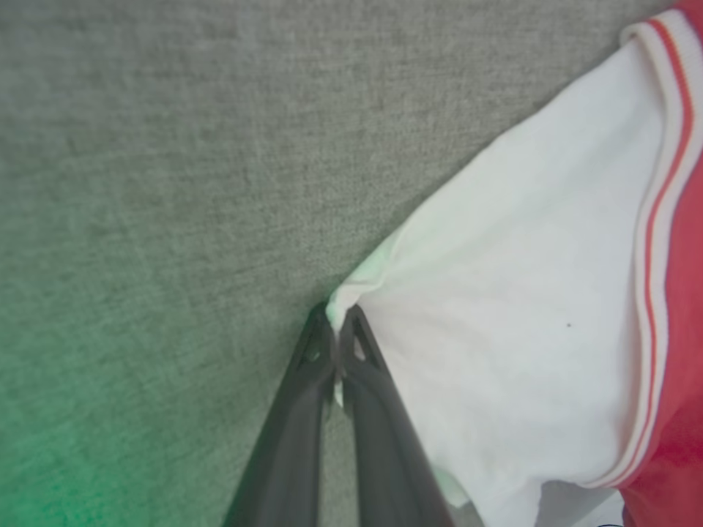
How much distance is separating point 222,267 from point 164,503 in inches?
2.02

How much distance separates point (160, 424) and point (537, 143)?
0.105 m

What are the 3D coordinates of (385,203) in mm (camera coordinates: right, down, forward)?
(8, -14, 83)

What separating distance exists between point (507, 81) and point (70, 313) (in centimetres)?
9.9

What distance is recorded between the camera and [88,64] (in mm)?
45

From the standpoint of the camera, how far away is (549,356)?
122mm

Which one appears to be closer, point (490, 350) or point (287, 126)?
point (287, 126)

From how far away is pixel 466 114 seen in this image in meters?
0.082

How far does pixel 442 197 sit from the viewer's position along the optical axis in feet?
0.281

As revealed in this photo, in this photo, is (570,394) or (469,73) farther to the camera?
(570,394)

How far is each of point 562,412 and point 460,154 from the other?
0.102 meters

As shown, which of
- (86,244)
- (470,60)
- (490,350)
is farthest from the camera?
(490,350)

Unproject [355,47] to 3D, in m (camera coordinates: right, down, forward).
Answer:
(0.001, -0.039, 0.064)

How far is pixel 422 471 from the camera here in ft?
0.186

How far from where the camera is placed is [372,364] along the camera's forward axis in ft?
0.252

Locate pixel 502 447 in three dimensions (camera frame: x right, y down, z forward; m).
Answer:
(0.051, 0.062, 0.123)

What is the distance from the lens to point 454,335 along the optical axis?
106 millimetres

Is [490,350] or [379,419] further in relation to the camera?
[490,350]

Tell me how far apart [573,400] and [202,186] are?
14.0 centimetres

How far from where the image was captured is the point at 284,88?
0.059 meters

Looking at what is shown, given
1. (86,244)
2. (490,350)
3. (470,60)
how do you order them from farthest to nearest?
(490,350) → (470,60) → (86,244)

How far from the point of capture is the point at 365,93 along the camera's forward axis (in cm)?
6.9

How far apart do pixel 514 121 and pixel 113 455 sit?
11.3 centimetres
